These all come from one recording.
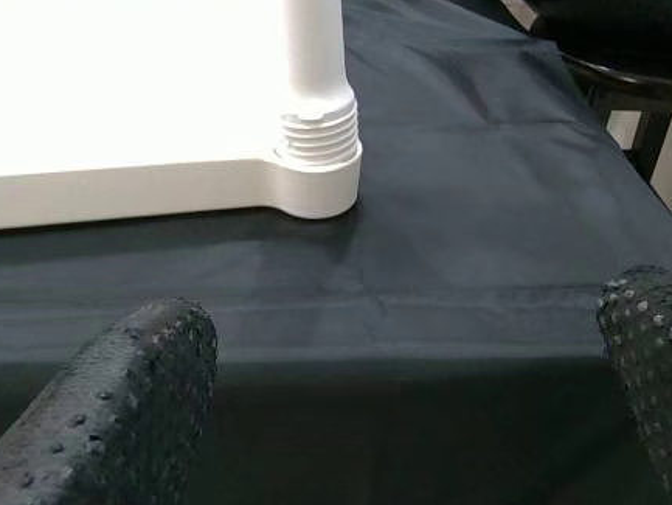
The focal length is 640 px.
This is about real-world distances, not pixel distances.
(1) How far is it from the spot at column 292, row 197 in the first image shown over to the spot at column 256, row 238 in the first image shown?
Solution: 3.0 centimeters
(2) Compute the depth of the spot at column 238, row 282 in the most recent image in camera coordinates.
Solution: 31.3 centimeters
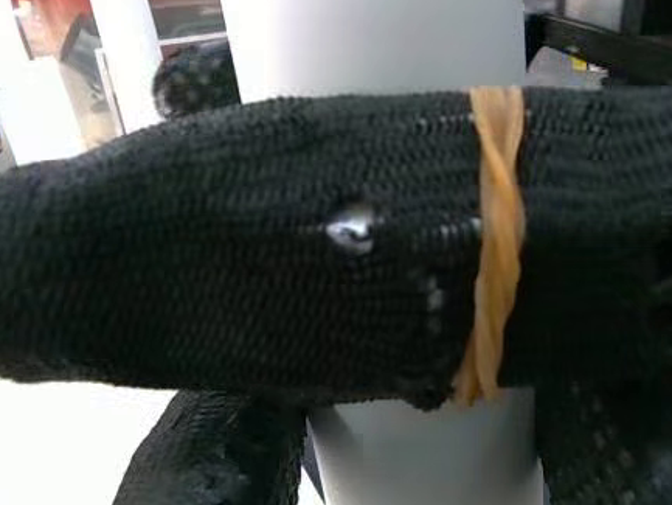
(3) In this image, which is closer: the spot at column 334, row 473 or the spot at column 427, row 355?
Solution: the spot at column 427, row 355
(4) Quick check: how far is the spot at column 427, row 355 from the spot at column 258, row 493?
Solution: 2.4 centimeters
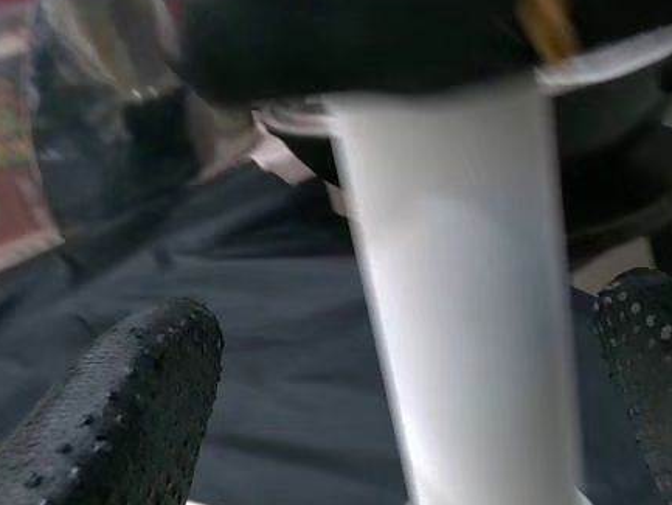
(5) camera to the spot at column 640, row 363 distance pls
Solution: 8.5 centimeters
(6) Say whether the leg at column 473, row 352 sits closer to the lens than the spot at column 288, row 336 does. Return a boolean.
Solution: true
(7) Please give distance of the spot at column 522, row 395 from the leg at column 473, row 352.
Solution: 1.4 centimeters
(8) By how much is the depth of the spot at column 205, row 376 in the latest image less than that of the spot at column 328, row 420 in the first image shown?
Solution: 18.4 centimeters
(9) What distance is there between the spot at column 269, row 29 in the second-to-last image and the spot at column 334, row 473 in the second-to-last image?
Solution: 5.8 centimeters
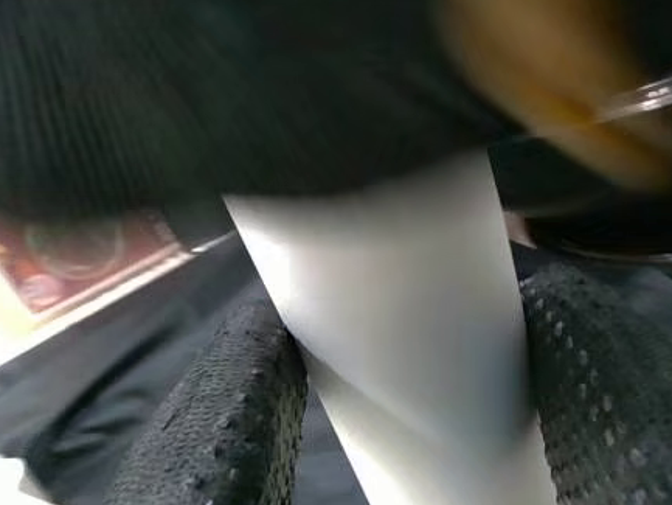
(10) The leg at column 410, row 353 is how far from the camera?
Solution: 8.0 centimeters
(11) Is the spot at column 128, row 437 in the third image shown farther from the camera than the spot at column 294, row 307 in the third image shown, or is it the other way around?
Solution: the spot at column 294, row 307 in the third image shown
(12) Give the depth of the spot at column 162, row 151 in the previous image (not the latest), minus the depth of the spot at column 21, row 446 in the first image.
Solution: 63.8 centimeters
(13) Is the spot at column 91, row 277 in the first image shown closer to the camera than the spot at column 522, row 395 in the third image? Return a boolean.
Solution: false
